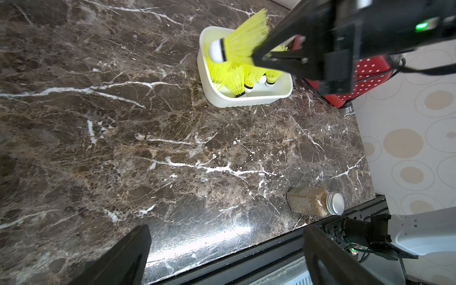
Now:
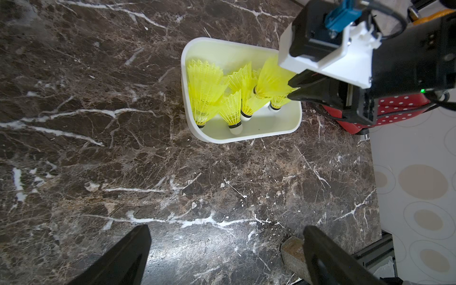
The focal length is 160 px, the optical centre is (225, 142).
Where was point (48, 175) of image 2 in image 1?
[109, 126]
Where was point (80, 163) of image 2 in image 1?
[130, 119]
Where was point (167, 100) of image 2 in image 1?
[187, 77]
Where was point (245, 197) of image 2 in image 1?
[253, 153]
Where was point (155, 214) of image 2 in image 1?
[186, 160]
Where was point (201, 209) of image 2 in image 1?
[220, 159]
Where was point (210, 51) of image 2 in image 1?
[218, 37]
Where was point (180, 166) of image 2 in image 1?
[201, 126]
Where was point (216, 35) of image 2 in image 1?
hidden
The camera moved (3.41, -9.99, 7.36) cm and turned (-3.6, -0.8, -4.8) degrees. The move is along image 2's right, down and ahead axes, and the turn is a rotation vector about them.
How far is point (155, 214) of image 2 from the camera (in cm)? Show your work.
Same point in image 1: (186, 160)
Lens distortion: small
Corrected for the turn = (186, 160) rotated by (3.6, 0.8, 4.8) degrees = (188, 147)
Parallax in y = 147 - 214 = -67 px
Pixels from centre = 147 - 142 = 5 px
Depth = (focal length * move down - pixels from centre * move ahead) / parallax = (160 * (-9.99) - 5 * 7.36) / (-67) = (-1598.4 - 36.8) / (-67) = -1635.2 / (-67) = 24.4 cm
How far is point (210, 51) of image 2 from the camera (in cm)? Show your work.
Same point in image 1: (218, 37)
Lens distortion: small, but non-square pixels can throw off triangulation
Estimated depth ≈ 27.7 cm
